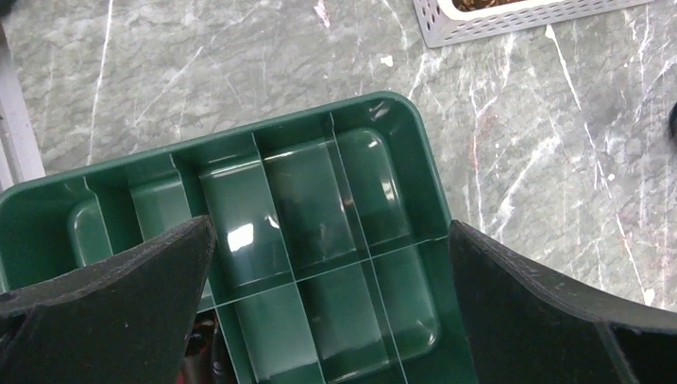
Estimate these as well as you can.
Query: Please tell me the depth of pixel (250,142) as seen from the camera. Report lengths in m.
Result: Approx. 0.322 m.
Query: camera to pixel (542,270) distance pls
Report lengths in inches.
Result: Approx. 3.8 in.
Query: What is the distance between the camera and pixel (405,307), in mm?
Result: Approx. 379 mm.
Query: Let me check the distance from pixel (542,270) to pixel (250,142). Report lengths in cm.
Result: Approx. 26.0 cm.
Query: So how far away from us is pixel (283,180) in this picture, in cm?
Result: Approx. 37.2 cm.
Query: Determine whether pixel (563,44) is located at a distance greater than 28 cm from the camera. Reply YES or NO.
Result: YES.
